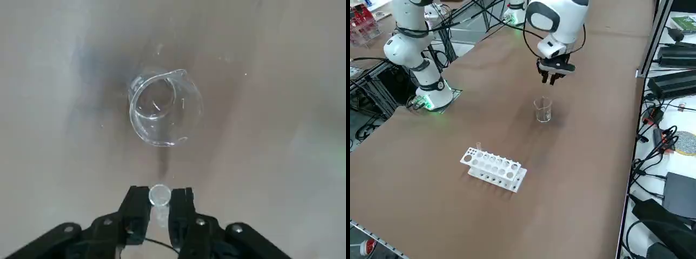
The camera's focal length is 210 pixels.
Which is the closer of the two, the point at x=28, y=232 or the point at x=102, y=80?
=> The point at x=102, y=80.
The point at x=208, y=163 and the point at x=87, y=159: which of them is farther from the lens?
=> The point at x=208, y=163.
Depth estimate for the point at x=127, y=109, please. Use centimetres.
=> 30.0 cm.
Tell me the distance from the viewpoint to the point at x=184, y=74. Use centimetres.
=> 30.5 cm.
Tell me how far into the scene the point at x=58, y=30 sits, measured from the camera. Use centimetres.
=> 24.6 cm.
